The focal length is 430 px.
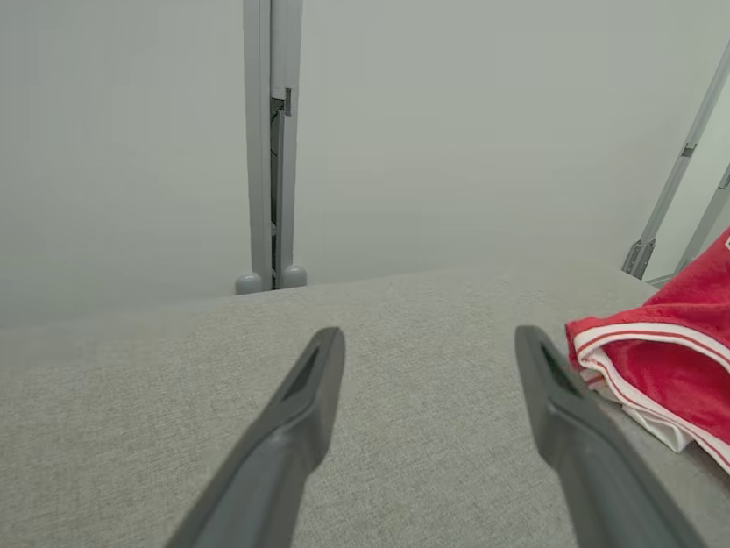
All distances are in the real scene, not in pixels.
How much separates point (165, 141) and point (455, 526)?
1.765 feet

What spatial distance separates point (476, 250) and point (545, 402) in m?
0.830

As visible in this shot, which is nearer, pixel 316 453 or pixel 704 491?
pixel 316 453

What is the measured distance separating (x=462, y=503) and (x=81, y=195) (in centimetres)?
54.5

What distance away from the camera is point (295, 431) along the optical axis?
0.076m

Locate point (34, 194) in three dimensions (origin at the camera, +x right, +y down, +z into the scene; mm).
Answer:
(-360, -86, 531)

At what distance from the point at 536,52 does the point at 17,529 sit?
845 mm

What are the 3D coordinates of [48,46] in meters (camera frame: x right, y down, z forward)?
(-0.311, -0.224, 0.483)

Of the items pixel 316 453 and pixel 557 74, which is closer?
pixel 316 453

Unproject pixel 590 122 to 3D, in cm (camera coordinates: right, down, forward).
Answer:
(45.9, -31.5, 83.6)

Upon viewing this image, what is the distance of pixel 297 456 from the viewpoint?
0.076m

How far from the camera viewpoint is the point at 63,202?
1.795 feet

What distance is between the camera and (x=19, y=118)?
1.633 ft

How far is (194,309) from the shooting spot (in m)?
0.375

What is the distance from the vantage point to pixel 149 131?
0.553 meters

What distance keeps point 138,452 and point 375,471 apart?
122 mm

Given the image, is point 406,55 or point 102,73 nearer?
point 102,73

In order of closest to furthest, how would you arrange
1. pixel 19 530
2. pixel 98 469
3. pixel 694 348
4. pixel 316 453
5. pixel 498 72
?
pixel 316 453 < pixel 19 530 < pixel 98 469 < pixel 694 348 < pixel 498 72

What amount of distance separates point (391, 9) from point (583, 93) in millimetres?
430

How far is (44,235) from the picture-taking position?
0.552 meters

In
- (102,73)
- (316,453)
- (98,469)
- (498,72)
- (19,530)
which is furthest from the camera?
(498,72)

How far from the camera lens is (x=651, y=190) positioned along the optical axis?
1.023 meters

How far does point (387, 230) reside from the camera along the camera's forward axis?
0.769 m
